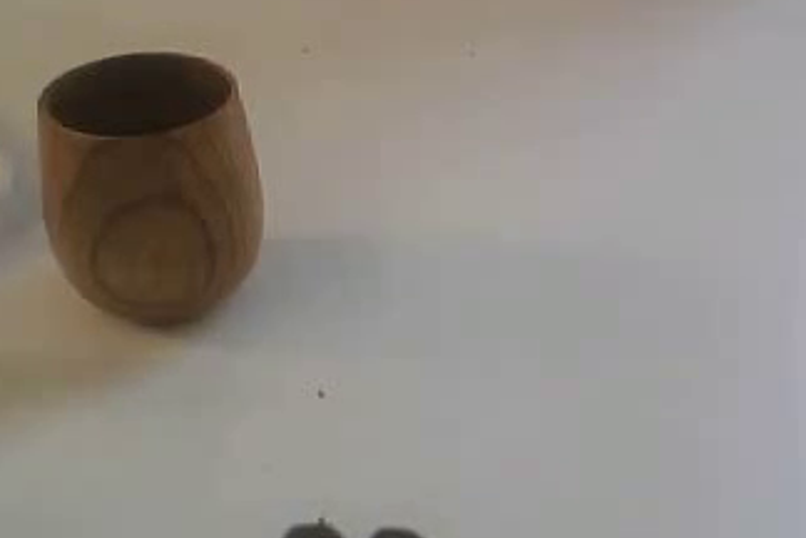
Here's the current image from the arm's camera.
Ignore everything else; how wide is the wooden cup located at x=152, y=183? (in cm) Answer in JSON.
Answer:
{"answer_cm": 7.9}
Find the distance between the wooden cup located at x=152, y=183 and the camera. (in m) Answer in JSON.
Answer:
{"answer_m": 0.419}
